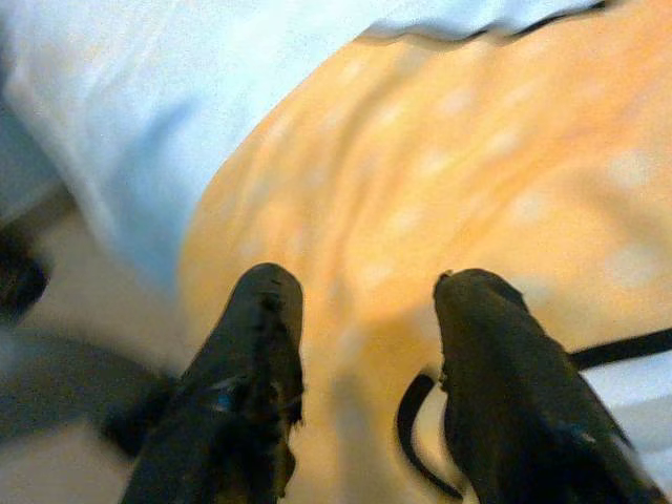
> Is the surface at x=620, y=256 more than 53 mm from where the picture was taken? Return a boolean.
true
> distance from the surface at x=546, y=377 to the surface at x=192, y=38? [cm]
31.0 cm
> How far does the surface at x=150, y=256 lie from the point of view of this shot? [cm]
27.6 cm
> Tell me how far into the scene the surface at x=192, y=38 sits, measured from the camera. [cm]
29.3 cm
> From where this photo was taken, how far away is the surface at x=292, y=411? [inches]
3.1 in
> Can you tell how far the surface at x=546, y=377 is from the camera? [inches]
2.6 in
